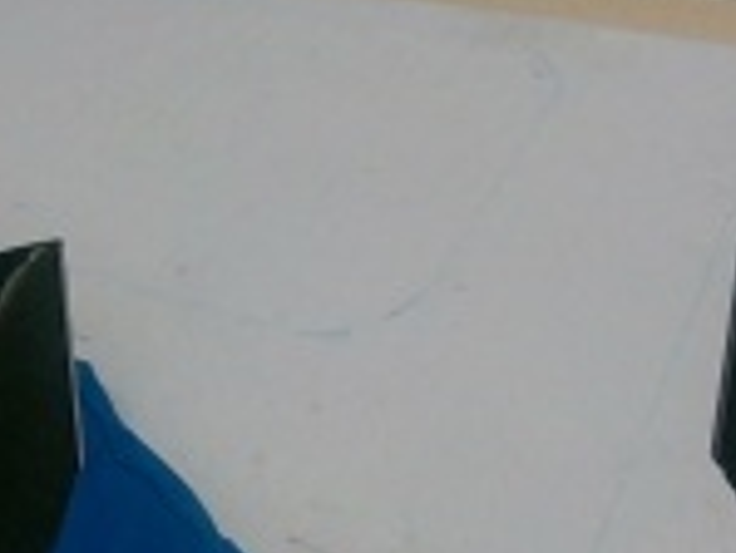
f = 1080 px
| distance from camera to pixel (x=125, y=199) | 36.6 cm. |
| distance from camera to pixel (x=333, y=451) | 27.2 cm. |
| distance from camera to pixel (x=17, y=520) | 8.6 cm. |
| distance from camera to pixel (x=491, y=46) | 42.8 cm. |
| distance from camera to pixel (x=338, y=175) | 36.8 cm. |
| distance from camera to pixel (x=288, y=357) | 30.0 cm. |
